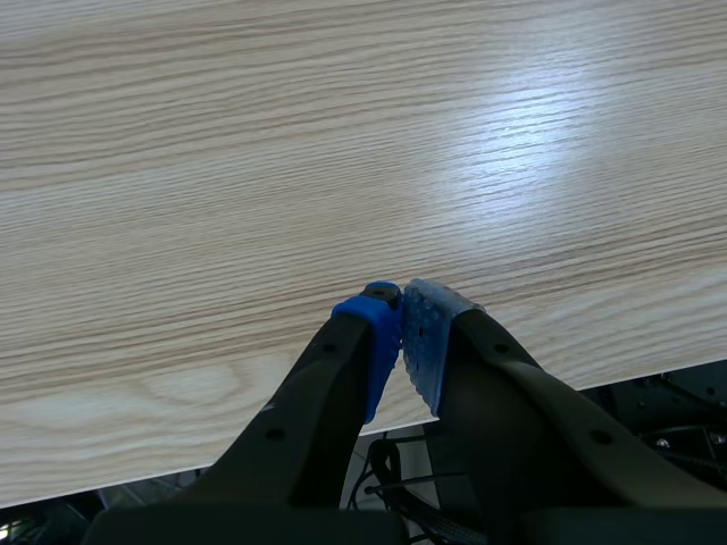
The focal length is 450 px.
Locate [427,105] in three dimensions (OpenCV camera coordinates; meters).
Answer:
(0.026, -0.076, 0.191)

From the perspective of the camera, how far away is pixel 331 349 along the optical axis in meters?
0.092

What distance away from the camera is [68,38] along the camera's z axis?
8.02 inches

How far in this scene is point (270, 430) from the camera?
6.8cm

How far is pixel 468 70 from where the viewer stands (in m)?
0.195

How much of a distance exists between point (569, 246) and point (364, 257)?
80mm

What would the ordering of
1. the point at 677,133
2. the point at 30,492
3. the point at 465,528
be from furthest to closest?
1. the point at 465,528
2. the point at 677,133
3. the point at 30,492

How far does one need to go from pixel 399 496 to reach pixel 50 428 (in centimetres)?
30.0

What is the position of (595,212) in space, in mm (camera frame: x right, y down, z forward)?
(91, -27, 177)

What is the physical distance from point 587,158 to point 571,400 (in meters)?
0.142

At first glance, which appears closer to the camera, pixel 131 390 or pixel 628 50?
pixel 131 390

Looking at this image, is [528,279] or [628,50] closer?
[528,279]

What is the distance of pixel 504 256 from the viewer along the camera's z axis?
17.3 cm

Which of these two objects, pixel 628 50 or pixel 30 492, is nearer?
pixel 30 492

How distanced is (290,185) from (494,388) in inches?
5.02

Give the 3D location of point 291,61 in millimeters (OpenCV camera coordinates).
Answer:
(-33, -98, 198)

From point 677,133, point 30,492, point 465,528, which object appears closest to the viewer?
point 30,492

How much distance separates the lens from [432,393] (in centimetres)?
11.3

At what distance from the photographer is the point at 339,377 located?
0.270 ft

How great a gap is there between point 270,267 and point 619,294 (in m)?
0.134

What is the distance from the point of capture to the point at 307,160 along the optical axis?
0.607 ft

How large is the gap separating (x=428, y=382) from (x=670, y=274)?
0.118 m

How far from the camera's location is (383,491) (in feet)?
1.320
